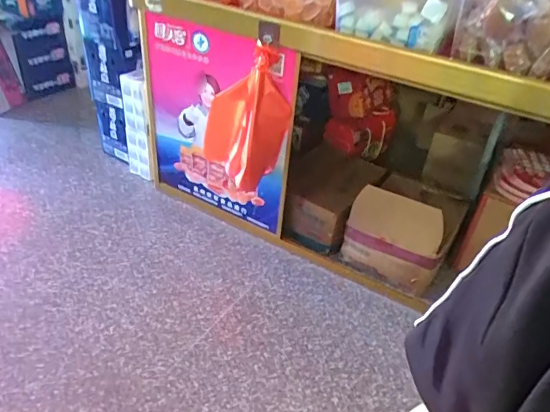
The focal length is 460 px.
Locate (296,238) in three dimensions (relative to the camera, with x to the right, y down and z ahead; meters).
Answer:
(0.076, 0.116, 1.608)

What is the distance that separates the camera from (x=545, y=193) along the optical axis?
231 millimetres

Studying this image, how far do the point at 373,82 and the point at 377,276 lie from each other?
899 mm

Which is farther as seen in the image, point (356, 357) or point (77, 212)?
point (77, 212)

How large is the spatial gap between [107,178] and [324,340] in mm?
1165

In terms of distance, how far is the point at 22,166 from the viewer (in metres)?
2.084

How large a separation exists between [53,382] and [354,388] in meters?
0.742

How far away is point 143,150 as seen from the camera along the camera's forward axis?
1833mm

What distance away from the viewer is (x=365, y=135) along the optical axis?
6.973ft

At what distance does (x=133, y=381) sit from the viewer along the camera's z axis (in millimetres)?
1118

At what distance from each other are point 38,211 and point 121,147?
1.640 ft

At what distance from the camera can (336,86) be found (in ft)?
6.709

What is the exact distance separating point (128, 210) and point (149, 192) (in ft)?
0.451

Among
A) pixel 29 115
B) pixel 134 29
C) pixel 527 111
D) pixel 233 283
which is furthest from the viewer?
pixel 29 115

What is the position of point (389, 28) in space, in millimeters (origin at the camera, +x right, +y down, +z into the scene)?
(302, -467, 1199)

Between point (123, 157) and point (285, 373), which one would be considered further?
point (123, 157)

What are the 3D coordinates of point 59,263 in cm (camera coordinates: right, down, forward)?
(-68.7, 18.4, 145.2)

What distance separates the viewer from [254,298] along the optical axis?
138.7cm

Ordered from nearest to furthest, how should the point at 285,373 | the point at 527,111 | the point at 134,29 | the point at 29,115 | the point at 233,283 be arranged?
the point at 285,373
the point at 233,283
the point at 527,111
the point at 134,29
the point at 29,115

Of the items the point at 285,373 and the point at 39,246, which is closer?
the point at 285,373

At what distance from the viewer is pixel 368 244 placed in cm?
143.5

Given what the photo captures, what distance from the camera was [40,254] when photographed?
146.4 cm

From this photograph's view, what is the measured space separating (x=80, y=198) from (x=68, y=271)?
17.08 inches
